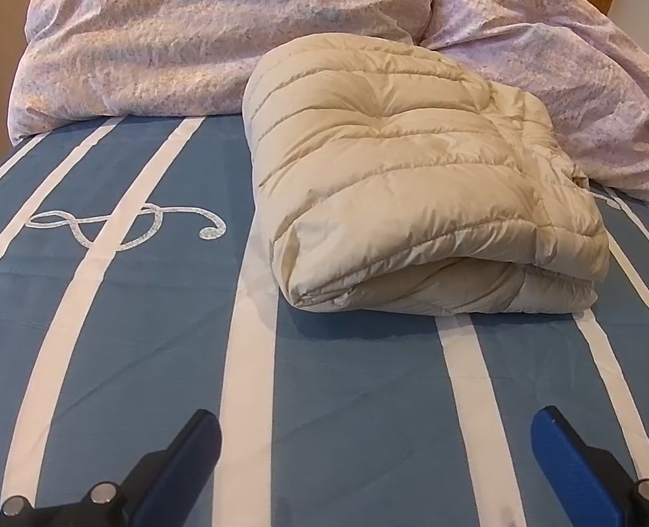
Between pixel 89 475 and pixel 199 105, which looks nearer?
pixel 89 475

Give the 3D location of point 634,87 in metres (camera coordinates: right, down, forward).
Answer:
(0.464, -0.304, 0.396)

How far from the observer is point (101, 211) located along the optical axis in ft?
0.972

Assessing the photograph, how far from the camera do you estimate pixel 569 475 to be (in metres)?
0.065

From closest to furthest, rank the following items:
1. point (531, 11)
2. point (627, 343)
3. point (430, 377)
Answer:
1. point (430, 377)
2. point (627, 343)
3. point (531, 11)

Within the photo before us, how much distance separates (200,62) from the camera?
43.4cm

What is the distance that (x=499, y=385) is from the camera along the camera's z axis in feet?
0.682

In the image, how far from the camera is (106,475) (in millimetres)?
145

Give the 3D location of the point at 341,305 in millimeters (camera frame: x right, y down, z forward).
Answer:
(9, 23, 210)

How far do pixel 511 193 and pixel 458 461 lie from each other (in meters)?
0.158

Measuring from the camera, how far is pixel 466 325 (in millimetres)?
242

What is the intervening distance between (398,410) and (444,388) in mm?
33

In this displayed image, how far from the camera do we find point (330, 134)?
243mm

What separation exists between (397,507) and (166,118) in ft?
1.650

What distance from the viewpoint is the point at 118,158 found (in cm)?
36.8

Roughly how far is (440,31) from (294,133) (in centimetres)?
36.7

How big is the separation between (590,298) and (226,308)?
279mm

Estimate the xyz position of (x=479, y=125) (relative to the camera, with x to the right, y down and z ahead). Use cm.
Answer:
(12.3, -11.7, 27.9)

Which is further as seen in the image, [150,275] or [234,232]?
[234,232]

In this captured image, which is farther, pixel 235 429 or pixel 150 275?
pixel 150 275

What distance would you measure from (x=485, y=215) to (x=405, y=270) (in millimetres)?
55

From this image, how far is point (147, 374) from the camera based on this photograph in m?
0.192

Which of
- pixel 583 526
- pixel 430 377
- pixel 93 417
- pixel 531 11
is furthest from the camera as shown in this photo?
pixel 531 11
